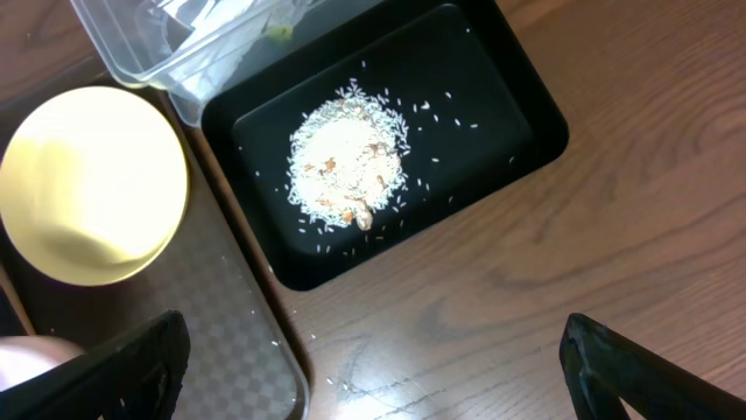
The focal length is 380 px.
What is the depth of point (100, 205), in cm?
36.8
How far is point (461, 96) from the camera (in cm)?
34.8
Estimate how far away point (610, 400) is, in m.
0.080
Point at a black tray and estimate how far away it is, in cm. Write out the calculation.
Position in the image: (436, 47)
Edges: (240, 203), (523, 51)
Apparent size = sqrt((523 - 240)^2 + (203 - 51)^2) = 321 px
Physical size ≈ 27.8 cm
Distance from the camera = focal length * physical size / apparent size = 380 * 27.8 / 321 = 32.9 cm
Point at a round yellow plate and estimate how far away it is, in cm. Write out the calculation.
Position in the image: (94, 167)
Edges: (93, 88), (93, 285)
Apparent size = 285 - 88 = 197 px
Physical size ≈ 18.6 cm
Distance from the camera = focal length * physical size / apparent size = 380 * 18.6 / 197 = 35.9 cm
